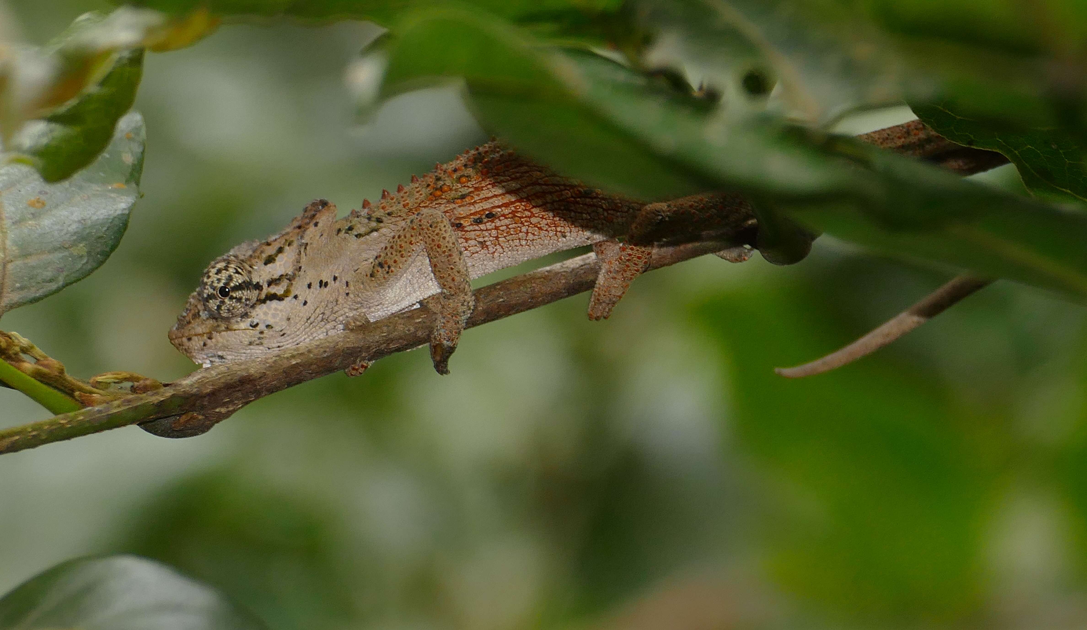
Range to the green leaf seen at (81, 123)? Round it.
That's 5 inches.
